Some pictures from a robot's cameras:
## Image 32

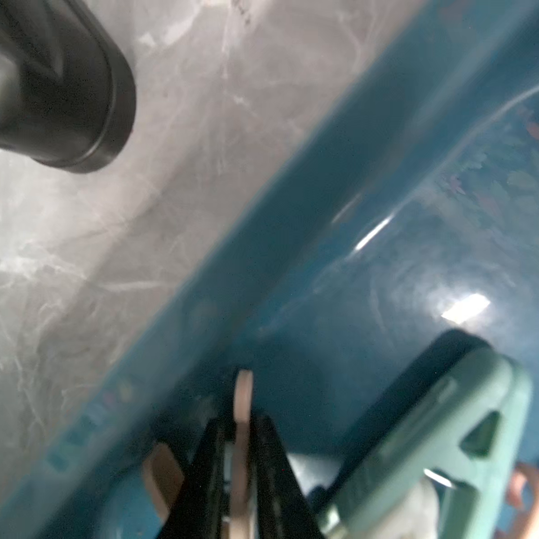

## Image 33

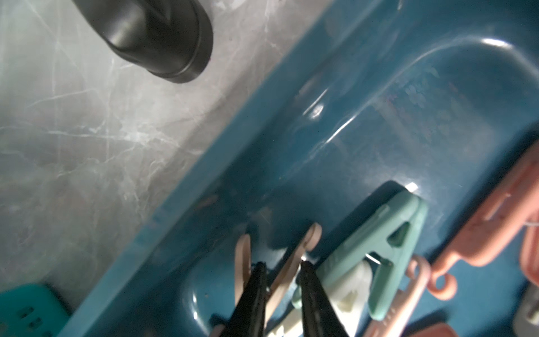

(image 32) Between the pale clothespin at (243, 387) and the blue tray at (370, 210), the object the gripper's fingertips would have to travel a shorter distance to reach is the pale clothespin.
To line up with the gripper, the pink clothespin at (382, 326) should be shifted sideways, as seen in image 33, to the left.
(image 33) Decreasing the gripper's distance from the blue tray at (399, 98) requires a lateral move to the right.
